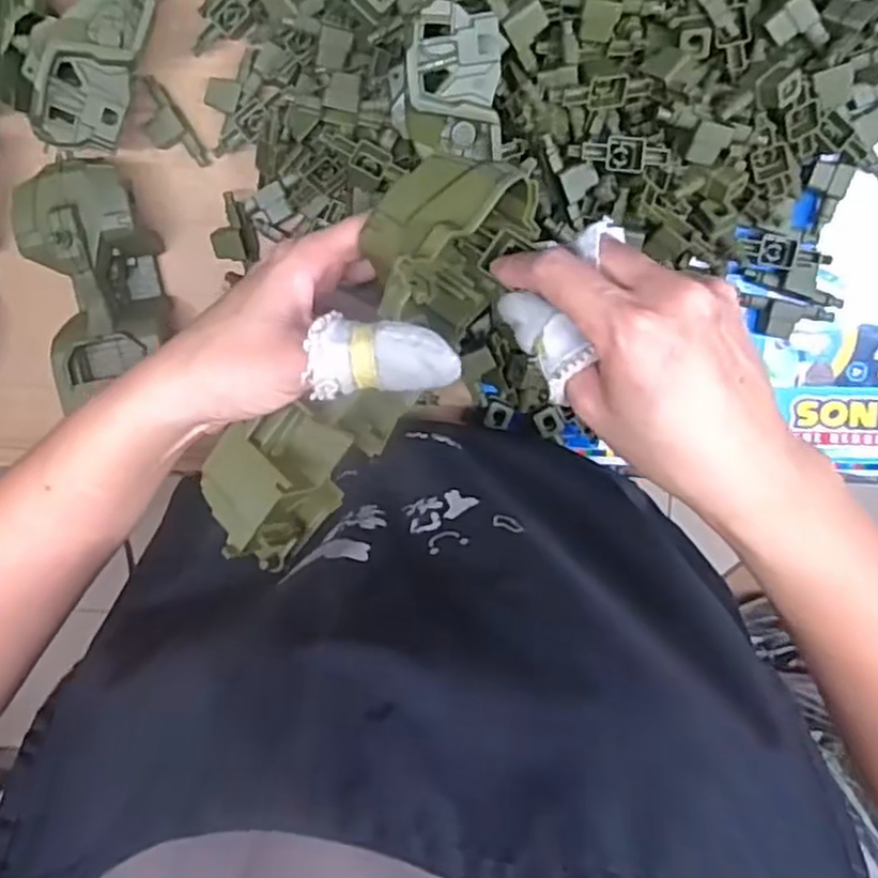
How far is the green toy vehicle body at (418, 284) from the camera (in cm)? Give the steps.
Opposite edges: (496, 163), (231, 554)
Physical size ~ 18.5 cm
Size in the image = sqrt((496 - 231)**2 + (554 - 163)**2) = 472 px
Focal length ~ 740 px
Distance = focal length * physical size / size in the image = 740 * 18.5 / 472 = 29.0 cm
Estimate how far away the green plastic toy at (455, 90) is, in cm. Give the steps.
Opposite edges: (448, 1), (448, 155)
Physical size ~ 8.7 cm
Size in the image = 155 - 1 = 154 px
Distance = focal length * physical size / size in the image = 740 * 8.7 / 154 = 41.8 cm
